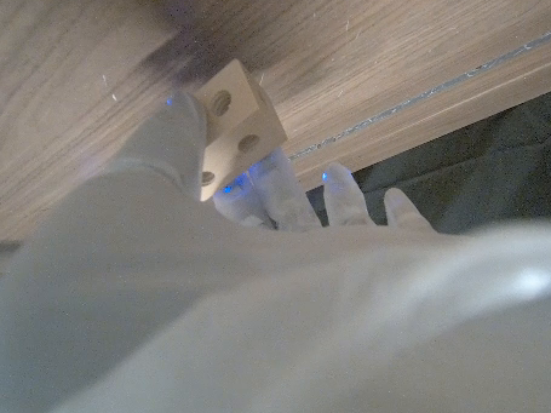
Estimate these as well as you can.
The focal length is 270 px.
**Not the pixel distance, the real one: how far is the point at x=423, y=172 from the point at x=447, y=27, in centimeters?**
40.2 cm

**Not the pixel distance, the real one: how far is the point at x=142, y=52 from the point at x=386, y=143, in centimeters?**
40.3 cm

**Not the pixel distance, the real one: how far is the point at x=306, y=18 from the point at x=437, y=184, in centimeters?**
50.2 cm

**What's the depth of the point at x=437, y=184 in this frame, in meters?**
0.539 m

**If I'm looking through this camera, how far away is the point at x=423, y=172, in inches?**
21.7 in

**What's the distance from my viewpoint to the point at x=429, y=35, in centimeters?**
20.4 cm

